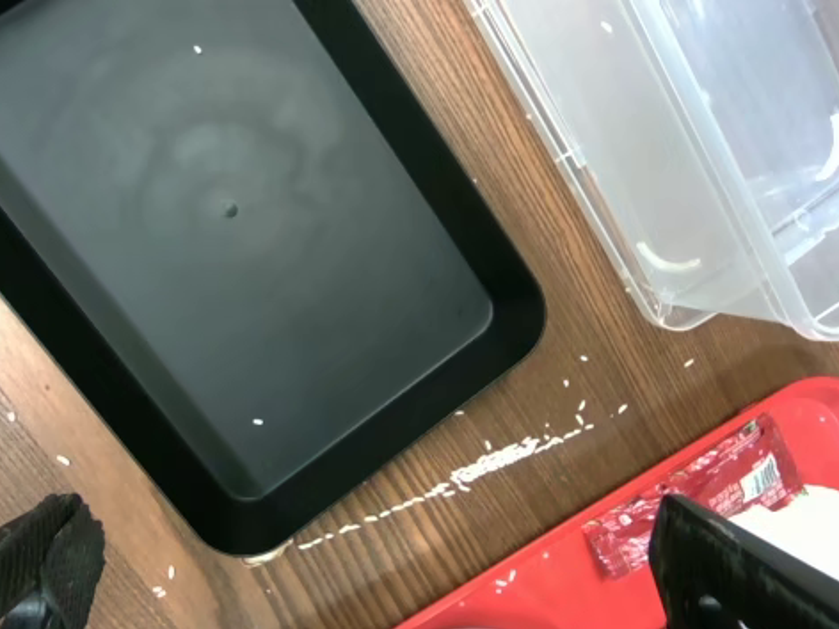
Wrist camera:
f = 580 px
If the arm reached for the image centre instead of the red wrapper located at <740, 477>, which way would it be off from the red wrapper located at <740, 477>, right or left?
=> left
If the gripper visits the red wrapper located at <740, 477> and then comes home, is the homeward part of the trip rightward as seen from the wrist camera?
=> no
